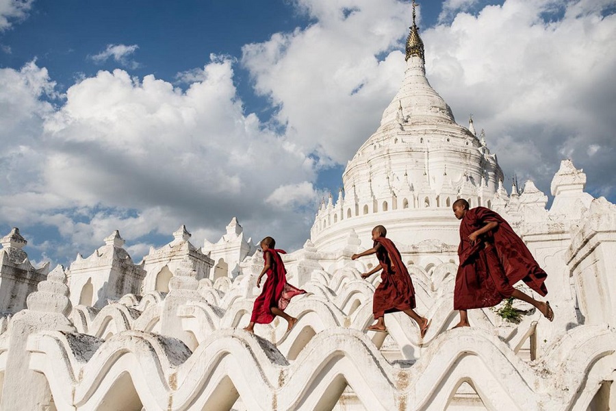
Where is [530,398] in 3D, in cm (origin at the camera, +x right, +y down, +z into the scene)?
(149, 129, 333)

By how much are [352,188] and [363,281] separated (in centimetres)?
3060

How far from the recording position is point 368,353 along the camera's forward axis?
3.84 meters

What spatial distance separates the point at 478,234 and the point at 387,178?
3357cm

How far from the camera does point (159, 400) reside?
4.45m

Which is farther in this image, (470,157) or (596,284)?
(470,157)

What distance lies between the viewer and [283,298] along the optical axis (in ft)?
22.7

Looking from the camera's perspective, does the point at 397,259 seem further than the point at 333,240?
No

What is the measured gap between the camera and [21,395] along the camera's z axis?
571 cm

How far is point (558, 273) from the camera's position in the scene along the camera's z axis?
29.4 ft

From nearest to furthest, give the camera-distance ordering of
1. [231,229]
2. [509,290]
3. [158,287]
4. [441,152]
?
[509,290]
[158,287]
[231,229]
[441,152]

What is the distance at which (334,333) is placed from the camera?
157 inches

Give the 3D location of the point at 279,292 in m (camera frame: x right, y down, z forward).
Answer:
(-0.39, 1.20, 6.86)

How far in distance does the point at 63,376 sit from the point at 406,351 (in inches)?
179

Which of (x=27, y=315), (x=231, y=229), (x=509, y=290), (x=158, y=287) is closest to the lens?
(x=509, y=290)

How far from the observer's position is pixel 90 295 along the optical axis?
24.3 m

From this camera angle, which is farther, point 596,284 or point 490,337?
point 596,284

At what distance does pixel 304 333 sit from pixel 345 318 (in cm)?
67

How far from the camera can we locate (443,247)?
2014 cm

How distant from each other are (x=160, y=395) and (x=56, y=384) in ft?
4.82

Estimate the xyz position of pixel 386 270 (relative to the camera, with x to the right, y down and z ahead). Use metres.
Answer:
(0.96, 0.79, 6.10)

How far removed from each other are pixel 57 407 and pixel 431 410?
3.80m

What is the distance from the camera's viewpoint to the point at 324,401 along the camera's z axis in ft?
13.5
